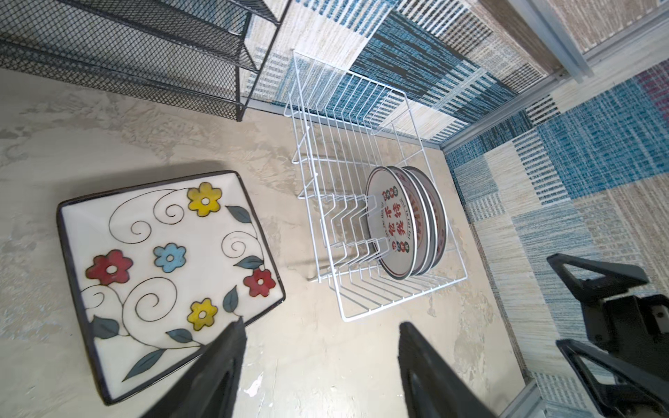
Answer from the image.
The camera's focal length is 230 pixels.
Pretend the robot grabs the square flowered plate at (x=170, y=263) and brings it to the round plate at (x=389, y=212). Does the gripper carry it left or right in the frame? right
If the round plate at (x=389, y=212) were pushed to the square flowered plate at (x=170, y=263), would it move closer to the viewer or farther from the viewer? closer
